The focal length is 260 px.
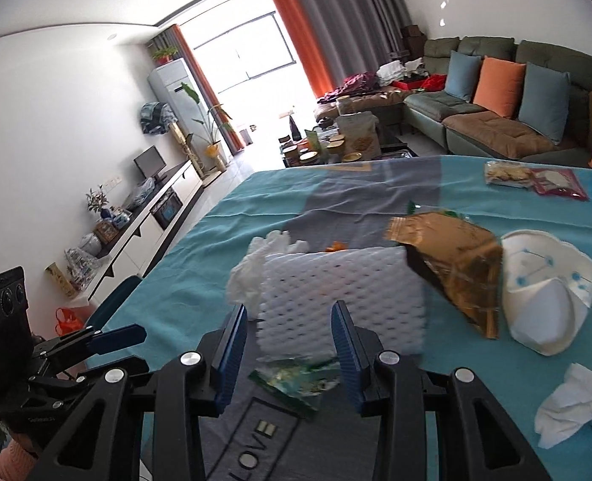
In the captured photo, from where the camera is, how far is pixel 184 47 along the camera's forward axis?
2.682m

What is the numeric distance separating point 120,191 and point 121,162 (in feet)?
1.096

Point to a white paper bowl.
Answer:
(545, 296)

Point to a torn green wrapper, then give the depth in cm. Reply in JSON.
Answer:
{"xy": [299, 379], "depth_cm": 15.4}

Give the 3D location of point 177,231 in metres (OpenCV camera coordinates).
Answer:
(-1.122, -0.089, 2.295)

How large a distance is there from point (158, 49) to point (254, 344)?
4263mm

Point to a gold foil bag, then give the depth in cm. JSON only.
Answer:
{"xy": [456, 267], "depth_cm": 13.7}

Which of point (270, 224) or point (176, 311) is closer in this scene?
point (176, 311)

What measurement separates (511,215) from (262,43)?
4082mm

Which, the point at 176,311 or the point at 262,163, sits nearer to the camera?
the point at 176,311

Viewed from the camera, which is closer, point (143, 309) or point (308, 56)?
point (143, 309)

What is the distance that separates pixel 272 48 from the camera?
3058 mm

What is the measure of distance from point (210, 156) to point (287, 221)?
327.5cm

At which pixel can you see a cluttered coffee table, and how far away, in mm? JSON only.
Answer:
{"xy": [341, 140], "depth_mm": 1004}

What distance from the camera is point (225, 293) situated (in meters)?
0.248

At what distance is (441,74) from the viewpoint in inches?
71.69

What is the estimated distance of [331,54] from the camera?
2.849m

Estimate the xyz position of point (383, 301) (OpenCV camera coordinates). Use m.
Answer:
(0.053, 0.037, 0.149)

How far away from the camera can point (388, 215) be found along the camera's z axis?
0.827 feet

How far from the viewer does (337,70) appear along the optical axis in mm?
2996

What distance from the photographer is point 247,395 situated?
0.157 meters
